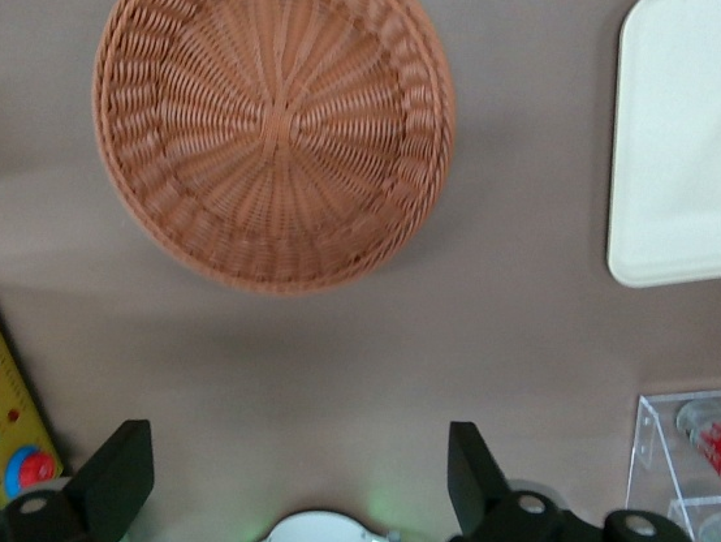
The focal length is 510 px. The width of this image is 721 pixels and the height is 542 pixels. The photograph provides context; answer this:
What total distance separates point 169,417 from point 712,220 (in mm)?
615

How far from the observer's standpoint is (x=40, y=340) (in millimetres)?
551

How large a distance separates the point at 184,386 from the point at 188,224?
215 mm

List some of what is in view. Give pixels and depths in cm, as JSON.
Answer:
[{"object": "tray", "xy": [689, 142], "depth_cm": 45.8}]

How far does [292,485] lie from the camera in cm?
64.1

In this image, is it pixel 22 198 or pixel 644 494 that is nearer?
pixel 22 198

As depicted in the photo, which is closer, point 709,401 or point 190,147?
point 190,147

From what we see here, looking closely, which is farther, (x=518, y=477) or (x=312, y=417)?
(x=518, y=477)

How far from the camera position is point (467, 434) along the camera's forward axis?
13.6 centimetres

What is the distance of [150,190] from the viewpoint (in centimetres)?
44.1

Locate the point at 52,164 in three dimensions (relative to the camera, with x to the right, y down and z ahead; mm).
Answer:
(-294, -101, 468)

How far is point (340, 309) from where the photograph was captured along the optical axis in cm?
53.3

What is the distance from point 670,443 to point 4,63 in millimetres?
797

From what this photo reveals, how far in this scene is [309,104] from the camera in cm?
43.3

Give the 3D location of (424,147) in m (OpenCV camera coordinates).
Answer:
(0.053, -0.102, 0.419)

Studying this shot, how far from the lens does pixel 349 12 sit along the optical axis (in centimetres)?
40.2

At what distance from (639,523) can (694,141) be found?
1.525 ft

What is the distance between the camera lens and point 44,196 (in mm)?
481
